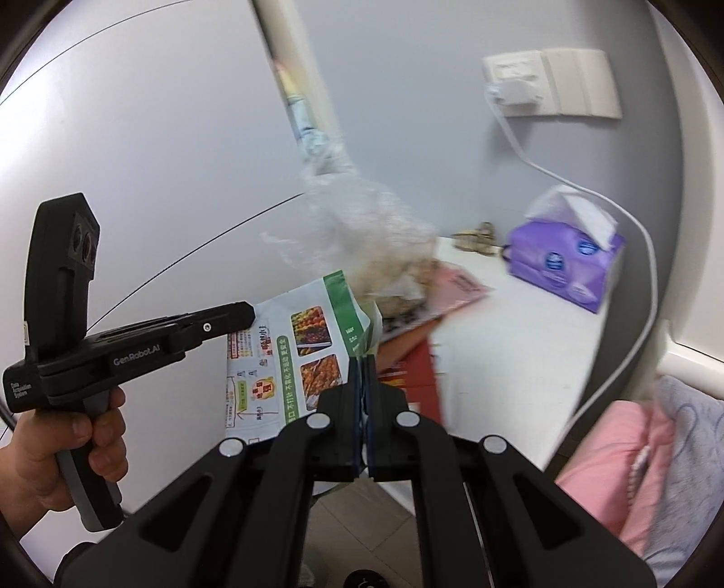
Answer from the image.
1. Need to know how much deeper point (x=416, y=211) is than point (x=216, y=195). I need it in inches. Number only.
2.8
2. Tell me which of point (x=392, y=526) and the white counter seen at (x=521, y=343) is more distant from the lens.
point (x=392, y=526)
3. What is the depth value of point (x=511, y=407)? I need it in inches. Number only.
7.2
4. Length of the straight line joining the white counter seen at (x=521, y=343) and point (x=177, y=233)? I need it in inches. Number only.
20.6
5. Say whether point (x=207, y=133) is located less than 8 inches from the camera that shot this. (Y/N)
N.
